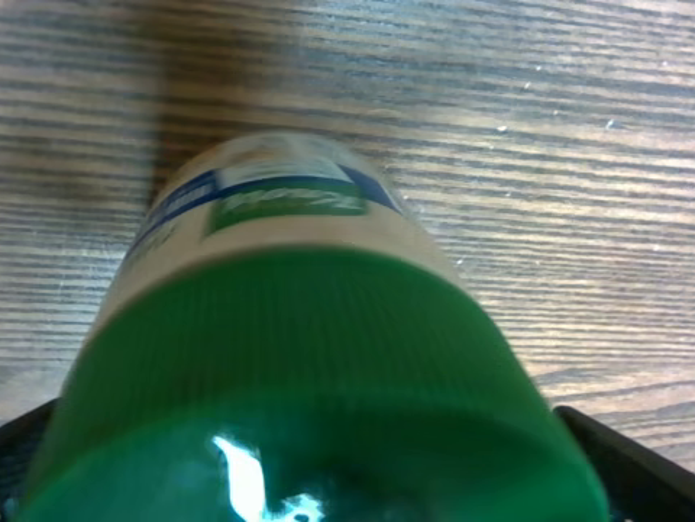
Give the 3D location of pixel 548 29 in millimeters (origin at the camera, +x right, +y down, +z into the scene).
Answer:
(44, -52, 108)

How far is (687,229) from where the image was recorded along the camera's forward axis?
143 millimetres

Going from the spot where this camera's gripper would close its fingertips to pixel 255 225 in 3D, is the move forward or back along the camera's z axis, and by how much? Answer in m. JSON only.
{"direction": "back", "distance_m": 0.024}

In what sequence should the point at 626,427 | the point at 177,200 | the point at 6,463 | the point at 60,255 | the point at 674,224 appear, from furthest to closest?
the point at 626,427 → the point at 674,224 → the point at 60,255 → the point at 177,200 → the point at 6,463

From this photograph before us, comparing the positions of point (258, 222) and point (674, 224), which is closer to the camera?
point (258, 222)

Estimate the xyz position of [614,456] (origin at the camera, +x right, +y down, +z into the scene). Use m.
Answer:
(0.042, 0.031, 0.078)

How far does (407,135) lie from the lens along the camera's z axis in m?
0.114

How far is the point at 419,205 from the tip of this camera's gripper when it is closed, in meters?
0.063

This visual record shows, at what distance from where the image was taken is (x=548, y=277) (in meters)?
0.143

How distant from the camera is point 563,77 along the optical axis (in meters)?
0.114

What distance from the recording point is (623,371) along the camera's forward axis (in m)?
0.169

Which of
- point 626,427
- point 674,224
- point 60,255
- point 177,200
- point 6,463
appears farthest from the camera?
point 626,427

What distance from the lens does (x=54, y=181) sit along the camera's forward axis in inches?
4.10

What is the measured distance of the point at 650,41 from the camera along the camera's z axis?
0.374 ft

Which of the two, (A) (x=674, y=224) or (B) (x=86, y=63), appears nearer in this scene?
(B) (x=86, y=63)

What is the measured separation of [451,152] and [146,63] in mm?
73

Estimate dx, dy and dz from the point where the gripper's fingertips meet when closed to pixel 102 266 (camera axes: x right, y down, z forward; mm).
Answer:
(-55, -33, 22)

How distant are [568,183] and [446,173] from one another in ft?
0.112

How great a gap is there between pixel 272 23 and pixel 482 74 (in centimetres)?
4.9

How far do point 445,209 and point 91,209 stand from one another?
0.291ft

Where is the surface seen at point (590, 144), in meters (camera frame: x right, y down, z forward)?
(0.061, -0.030, 0.124)

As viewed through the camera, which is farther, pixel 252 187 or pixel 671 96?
pixel 671 96

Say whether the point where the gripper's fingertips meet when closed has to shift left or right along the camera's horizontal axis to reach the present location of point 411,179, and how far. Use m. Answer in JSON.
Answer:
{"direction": "right", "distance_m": 0.025}

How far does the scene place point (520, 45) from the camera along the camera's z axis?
10.9cm

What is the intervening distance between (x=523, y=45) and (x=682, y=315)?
0.108 m

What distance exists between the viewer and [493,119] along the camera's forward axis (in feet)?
0.381

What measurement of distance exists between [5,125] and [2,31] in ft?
0.063
